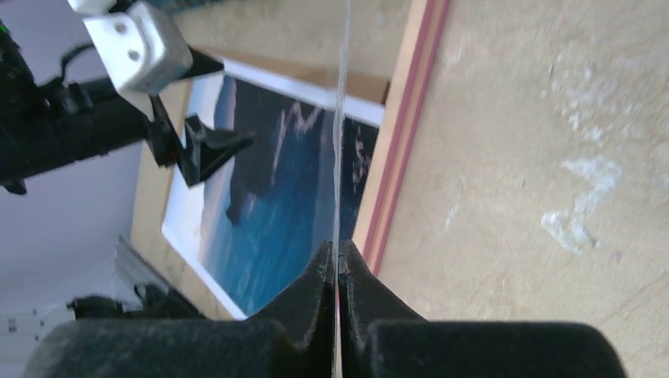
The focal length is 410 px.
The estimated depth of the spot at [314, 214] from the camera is 42 centimetres.
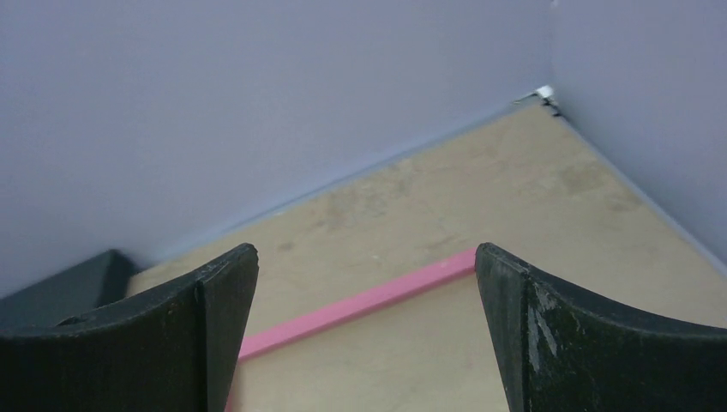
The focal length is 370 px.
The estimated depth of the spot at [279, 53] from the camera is 44 centimetres.
